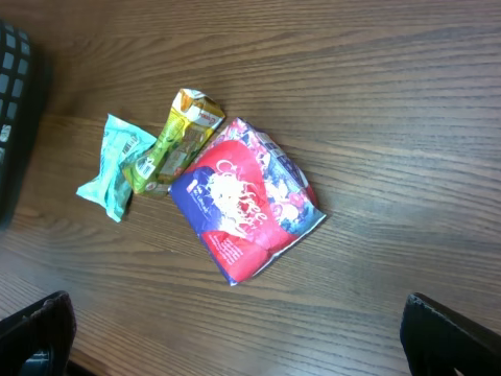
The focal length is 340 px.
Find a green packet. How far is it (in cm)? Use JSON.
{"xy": [195, 118], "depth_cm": 37.9}
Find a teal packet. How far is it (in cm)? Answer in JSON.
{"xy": [128, 141], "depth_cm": 44.6}
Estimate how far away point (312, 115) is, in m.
0.370
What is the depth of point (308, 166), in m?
0.369
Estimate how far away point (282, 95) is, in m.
0.387
